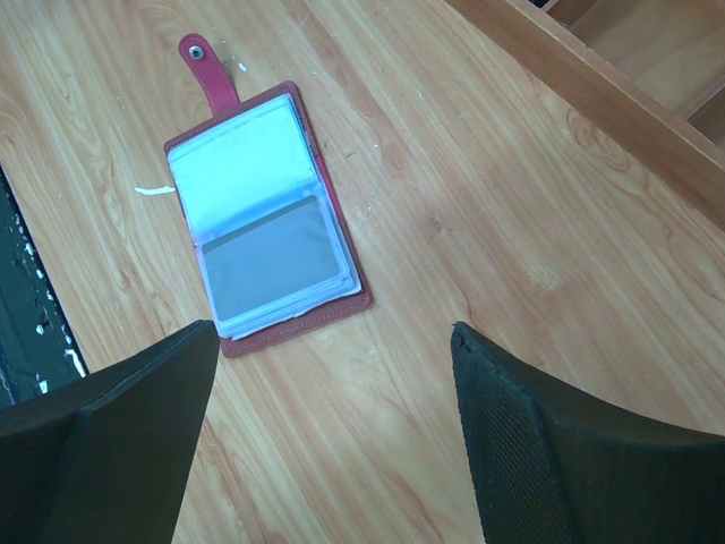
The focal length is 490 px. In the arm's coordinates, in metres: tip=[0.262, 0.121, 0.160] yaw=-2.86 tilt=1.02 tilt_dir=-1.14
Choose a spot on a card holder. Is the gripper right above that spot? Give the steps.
Card holder: at (317, 291)
Going straight down, the gripper lands at: (397, 334)
Error right in the image ~ -0.045 m
Error up in the image ~ 0.025 m
Image right, in the arm's axes = (cos(yaw), sin(yaw)) = (cos(-2.86), sin(-2.86)) = (-0.961, -0.278)
Image up, in the arm's axes = (-sin(yaw), cos(yaw)) = (0.278, -0.961)
Move = error right * image right + error up * image up = -0.045 * (-0.961, -0.278) + 0.025 * (0.278, -0.961) = (0.050, -0.012) m
Goal = tip + move = (0.262, 0.121) + (0.050, -0.012) = (0.312, 0.109) m
Length of the move = sqrt(0.050**2 + (-0.012)**2) = 0.051 m
Lined up (within 0.02 m)? 0.051 >= 0.02, so no
